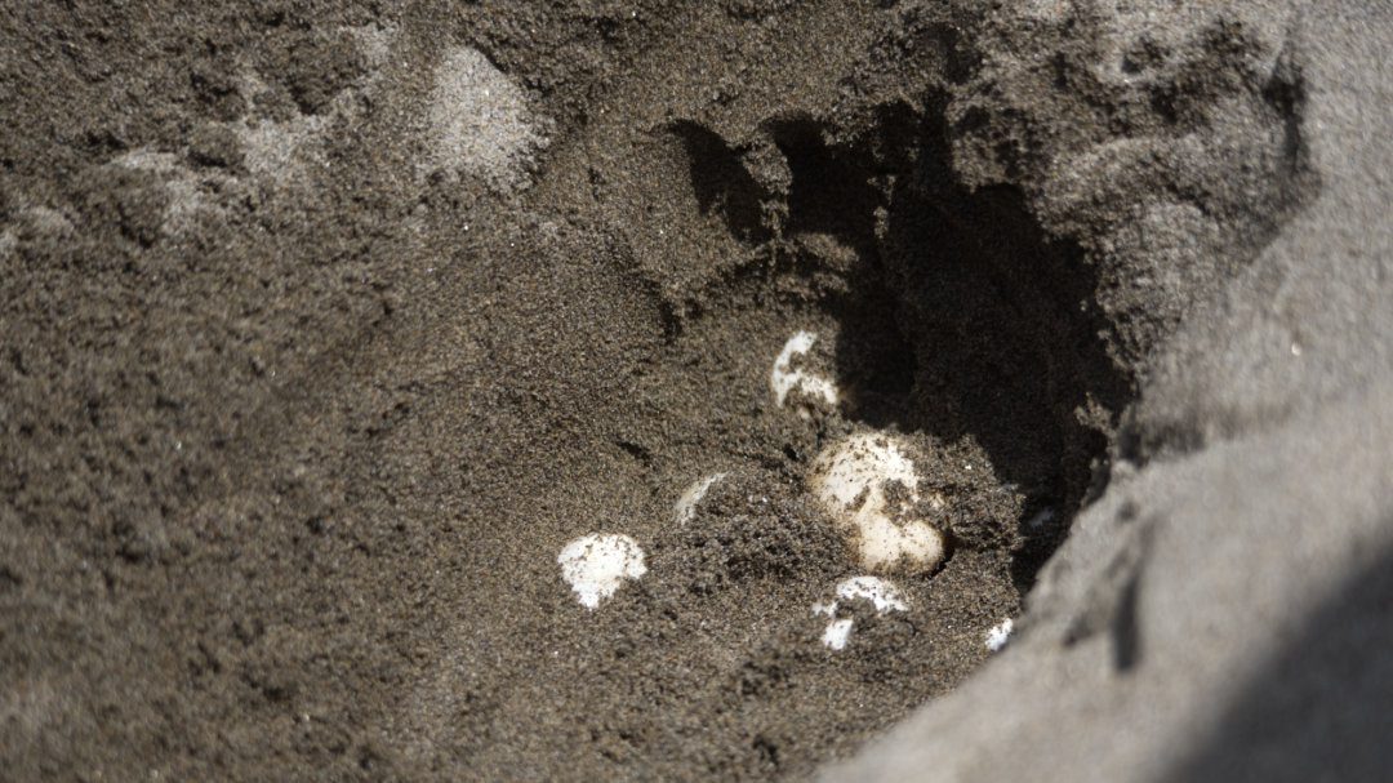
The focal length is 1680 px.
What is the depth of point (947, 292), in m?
0.643
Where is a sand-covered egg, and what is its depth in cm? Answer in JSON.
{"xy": [877, 503], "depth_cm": 62.2}
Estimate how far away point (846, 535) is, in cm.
62.0
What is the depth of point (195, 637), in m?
0.561
